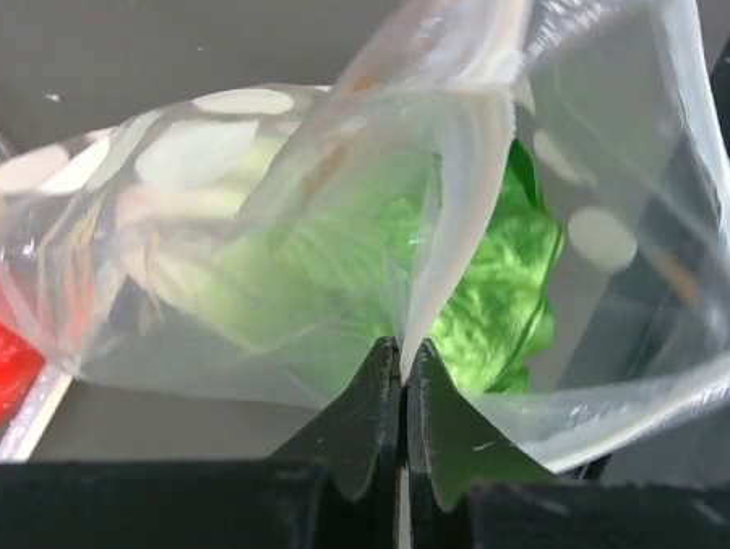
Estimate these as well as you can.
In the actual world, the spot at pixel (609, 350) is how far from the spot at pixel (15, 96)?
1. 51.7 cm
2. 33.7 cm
2
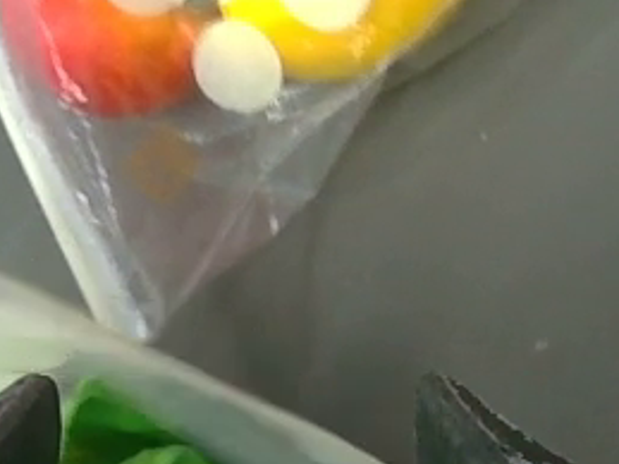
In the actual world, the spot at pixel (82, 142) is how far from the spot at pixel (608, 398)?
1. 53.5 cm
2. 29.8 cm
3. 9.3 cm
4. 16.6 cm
4
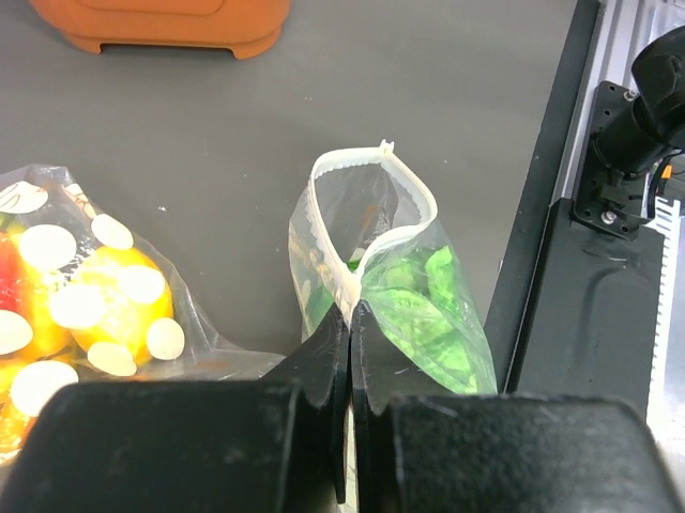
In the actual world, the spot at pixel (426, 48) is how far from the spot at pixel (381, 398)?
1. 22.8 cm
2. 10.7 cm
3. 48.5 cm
3
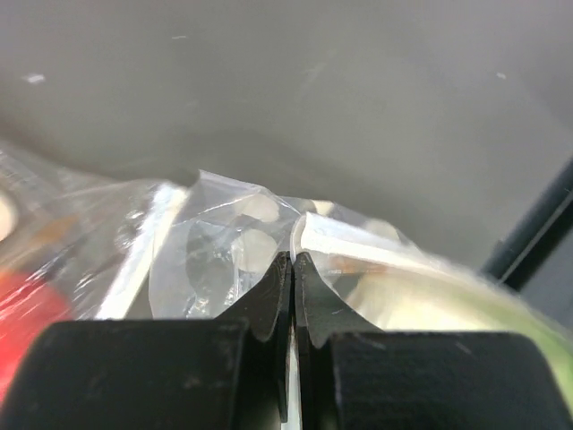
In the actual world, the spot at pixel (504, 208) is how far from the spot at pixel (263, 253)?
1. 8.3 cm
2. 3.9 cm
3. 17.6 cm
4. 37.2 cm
3
